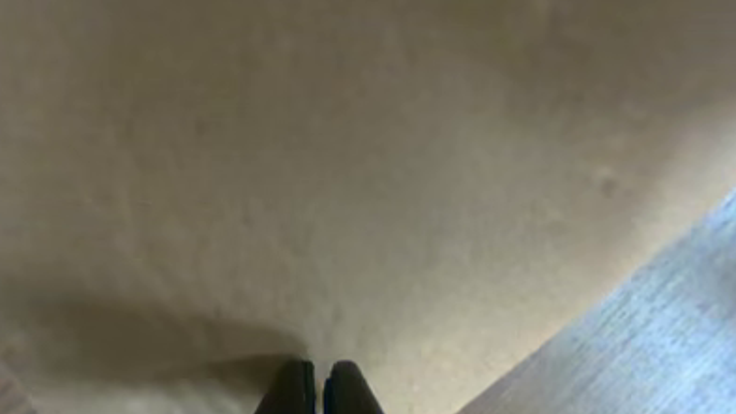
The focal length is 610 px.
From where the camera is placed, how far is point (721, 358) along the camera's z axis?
0.270 meters

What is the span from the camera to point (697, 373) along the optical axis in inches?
10.51

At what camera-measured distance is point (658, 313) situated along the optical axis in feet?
0.842

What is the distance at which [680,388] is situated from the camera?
265 millimetres

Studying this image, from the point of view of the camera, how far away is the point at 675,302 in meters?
0.259

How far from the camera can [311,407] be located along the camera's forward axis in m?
0.079

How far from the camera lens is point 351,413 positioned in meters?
0.075
